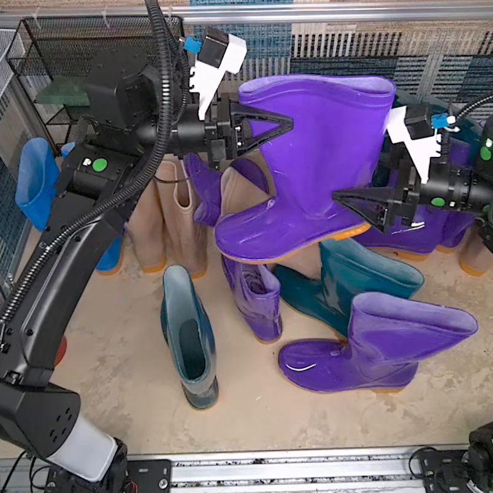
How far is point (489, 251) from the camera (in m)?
0.520
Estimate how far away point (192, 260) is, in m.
0.930
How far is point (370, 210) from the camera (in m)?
0.582
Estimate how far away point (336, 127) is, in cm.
51.1
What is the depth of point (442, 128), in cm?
52.4
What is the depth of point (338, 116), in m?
0.503
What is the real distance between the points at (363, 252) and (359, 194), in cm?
18.7
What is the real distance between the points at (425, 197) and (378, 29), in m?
0.585
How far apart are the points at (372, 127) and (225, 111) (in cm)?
16.3
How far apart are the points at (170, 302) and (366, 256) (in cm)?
30.8
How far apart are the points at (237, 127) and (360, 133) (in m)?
0.138
